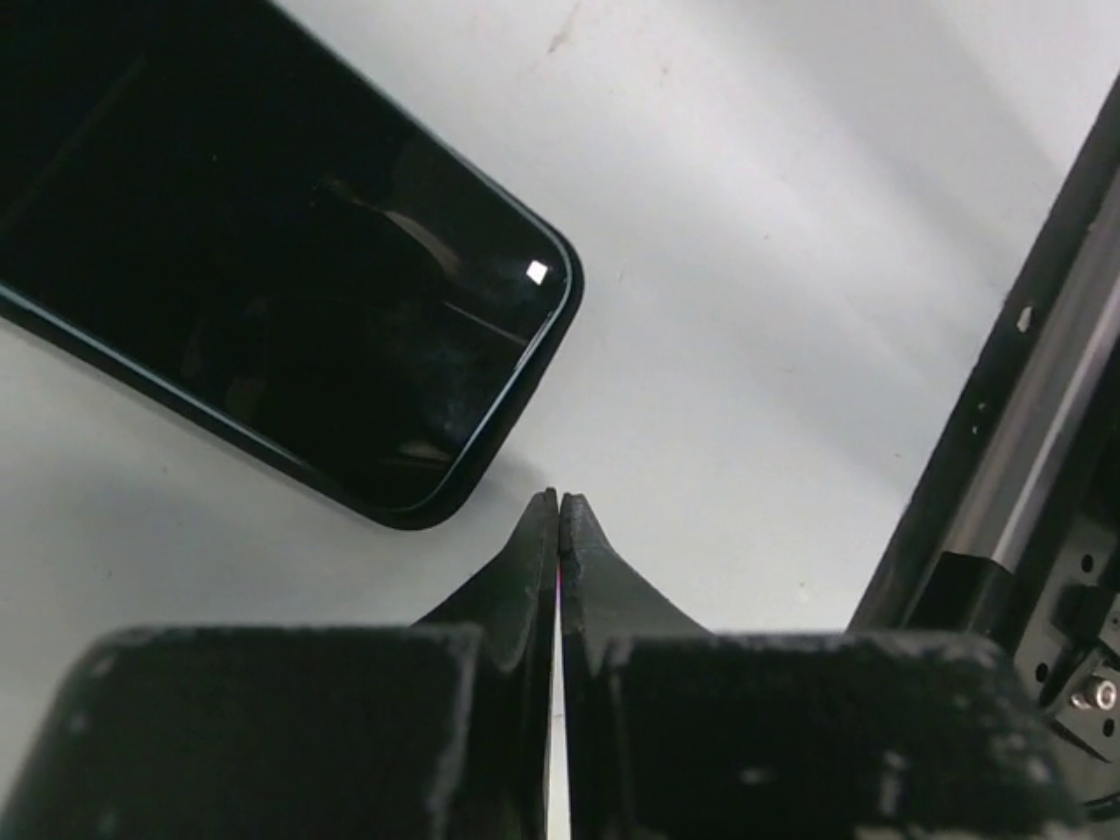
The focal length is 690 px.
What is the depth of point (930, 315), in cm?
21.5
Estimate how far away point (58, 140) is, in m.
0.125
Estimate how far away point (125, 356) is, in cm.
12.9
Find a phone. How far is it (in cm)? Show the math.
Location: (235, 228)
Edge pixels: (161, 401), (347, 67)
Apparent size = sqrt((347 - 161)**2 + (401 - 67)**2) = 382 px
Real size ~ 7.9 cm
Distance = focal length * real size / apparent size = 690 * 7.9 / 382 = 14.3 cm
